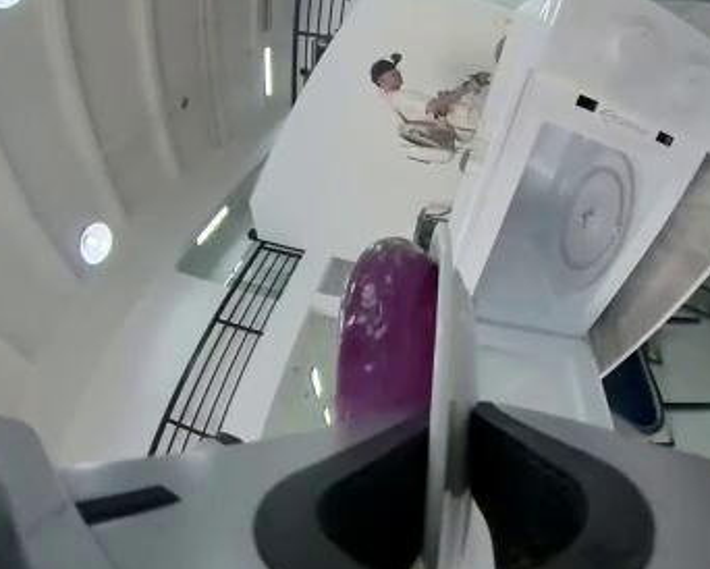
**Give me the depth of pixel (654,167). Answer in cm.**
22 cm

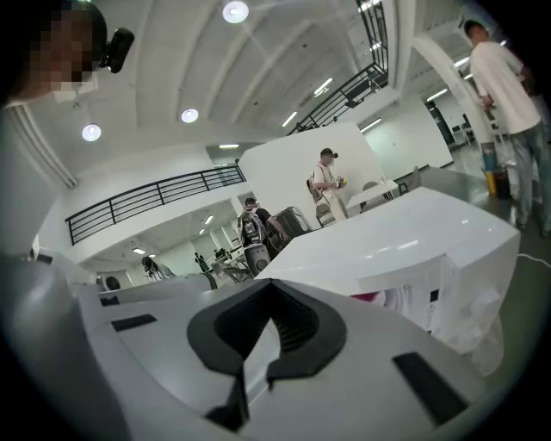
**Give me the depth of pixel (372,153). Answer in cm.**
203 cm

